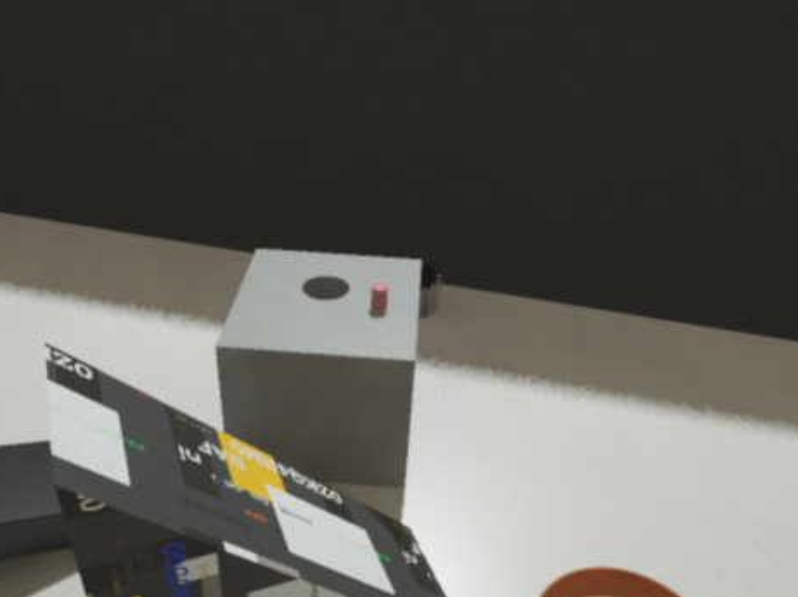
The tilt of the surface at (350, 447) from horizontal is 90 degrees.
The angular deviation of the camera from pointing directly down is 58 degrees.
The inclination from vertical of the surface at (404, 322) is 90 degrees.
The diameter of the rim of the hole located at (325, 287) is 2.3 cm.
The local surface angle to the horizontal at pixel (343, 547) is 45 degrees.
